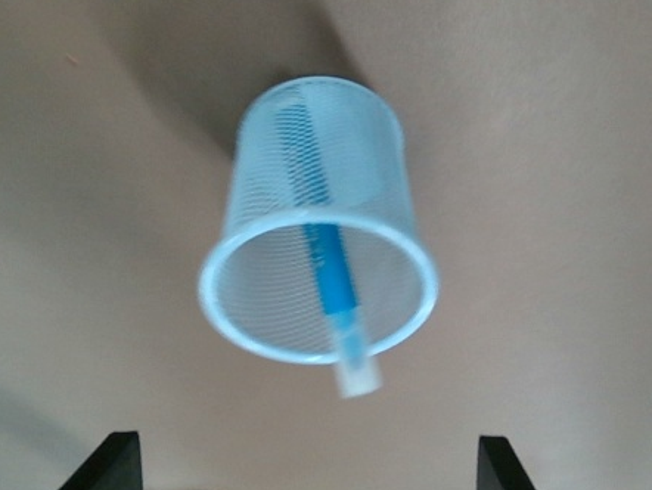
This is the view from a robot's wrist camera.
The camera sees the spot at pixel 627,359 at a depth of 42.7 centimeters.
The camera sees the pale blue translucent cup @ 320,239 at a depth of 23.5 centimeters.
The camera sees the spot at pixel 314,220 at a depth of 18.8 centimeters.
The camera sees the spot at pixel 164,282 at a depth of 35.6 centimeters.
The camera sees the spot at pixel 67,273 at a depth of 34.9 centimeters.
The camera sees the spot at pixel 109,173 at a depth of 29.4 centimeters.
